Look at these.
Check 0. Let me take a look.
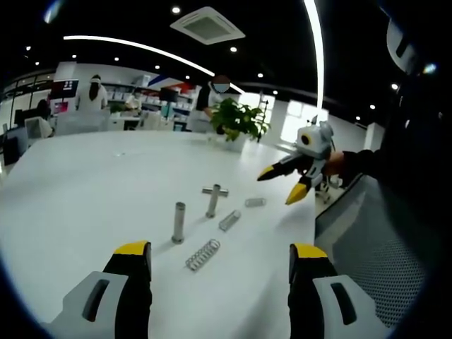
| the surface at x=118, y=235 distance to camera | 0.149 metres |
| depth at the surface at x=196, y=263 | 0.153 metres |
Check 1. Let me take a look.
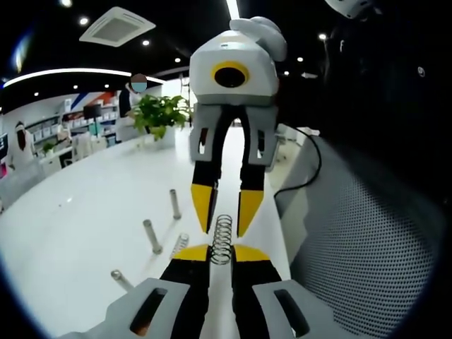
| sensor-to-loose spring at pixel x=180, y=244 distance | 0.204 metres |
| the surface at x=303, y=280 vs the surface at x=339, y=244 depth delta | 0.020 metres |
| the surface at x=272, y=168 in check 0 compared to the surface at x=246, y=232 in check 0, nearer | the surface at x=246, y=232 in check 0 |
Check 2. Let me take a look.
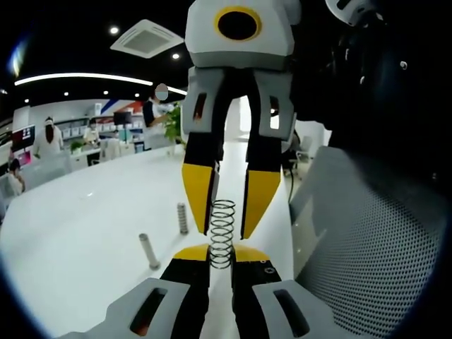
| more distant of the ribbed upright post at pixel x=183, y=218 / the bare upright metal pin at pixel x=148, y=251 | the ribbed upright post |
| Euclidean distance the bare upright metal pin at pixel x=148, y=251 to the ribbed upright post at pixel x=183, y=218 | 0.091 metres |
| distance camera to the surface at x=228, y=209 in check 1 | 0.297 metres |
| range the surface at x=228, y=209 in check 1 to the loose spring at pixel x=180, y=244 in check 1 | 0.125 metres |
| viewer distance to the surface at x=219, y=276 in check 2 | 0.161 metres |
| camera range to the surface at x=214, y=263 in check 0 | 0.160 metres |
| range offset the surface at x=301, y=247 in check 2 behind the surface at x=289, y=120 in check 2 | 0.131 metres |
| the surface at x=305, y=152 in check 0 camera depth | 0.312 metres |
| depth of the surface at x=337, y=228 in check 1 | 0.148 metres |
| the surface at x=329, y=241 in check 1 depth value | 0.152 metres |
